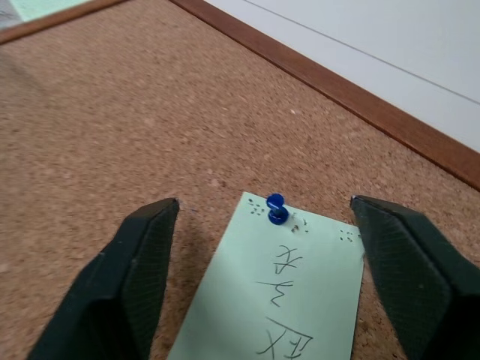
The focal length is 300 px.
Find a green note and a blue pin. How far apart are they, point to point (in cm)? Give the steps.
Green note: pixel (281, 301), depth: about 9.7 cm
Blue pin: pixel (277, 209), depth: about 11.2 cm
Offset across the image: about 2.9 cm
Depth offset = 11.2 - 9.7 = 1.5 cm
Straight-line distance = sqrt(offset across the image^2 + depth offset^2) = sqrt(2.9^2 + 1.5^2) = 3.3 cm
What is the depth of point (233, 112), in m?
0.15
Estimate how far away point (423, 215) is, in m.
0.08
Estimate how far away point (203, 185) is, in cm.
12.6
